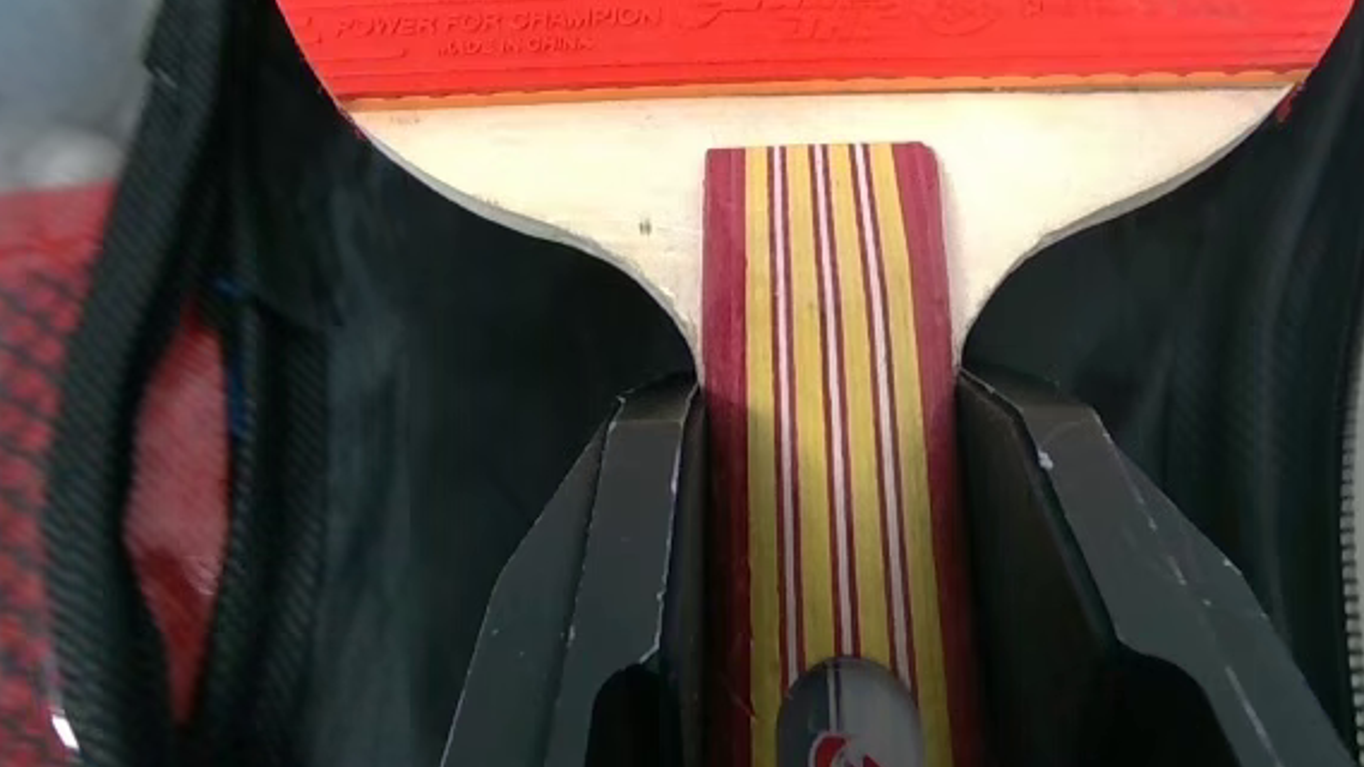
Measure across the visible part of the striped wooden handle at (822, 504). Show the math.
Actual size ≈ 2.2 cm
Opposite edges: (714, 507), (961, 501)
Apparent size = sqrt((961 - 714)^2 + (507 - 501)^2) = 247 px
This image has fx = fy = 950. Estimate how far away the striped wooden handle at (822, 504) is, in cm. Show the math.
Distance = focal length * actual size / apparent size = 950 * 2.2 / 247 = 8.5 cm
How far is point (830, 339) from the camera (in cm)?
9.1
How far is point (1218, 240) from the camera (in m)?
0.13
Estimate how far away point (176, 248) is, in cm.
12.7
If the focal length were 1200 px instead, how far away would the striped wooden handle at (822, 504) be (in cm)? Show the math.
Distance = focal length * actual size / apparent size = 1200 * 2.2 / 247 = 10.7 cm
